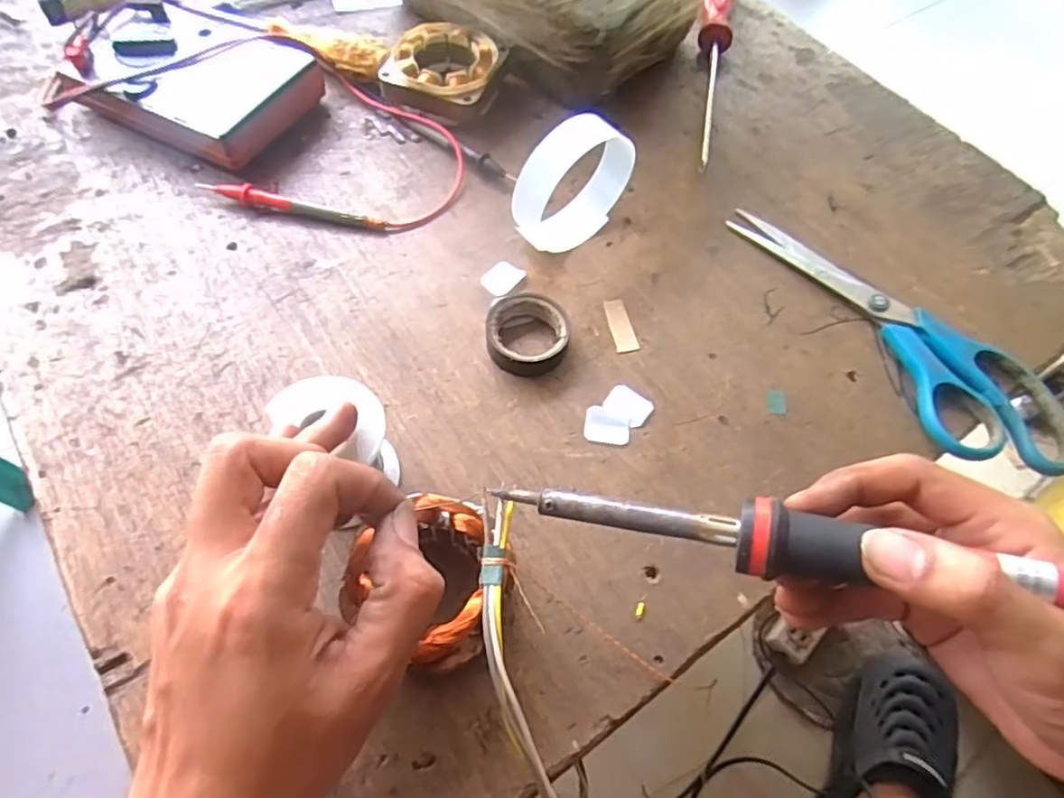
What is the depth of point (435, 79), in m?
0.442
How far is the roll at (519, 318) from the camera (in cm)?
36.6
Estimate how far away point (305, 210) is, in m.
0.400
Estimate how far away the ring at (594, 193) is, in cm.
38.5
